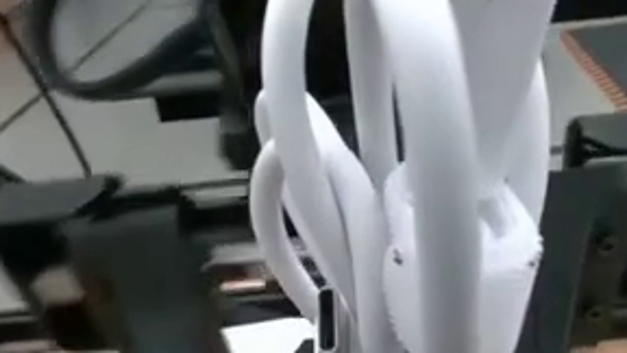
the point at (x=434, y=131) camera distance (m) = 0.064
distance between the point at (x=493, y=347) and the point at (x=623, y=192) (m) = 0.087
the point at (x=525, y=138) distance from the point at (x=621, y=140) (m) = 0.091
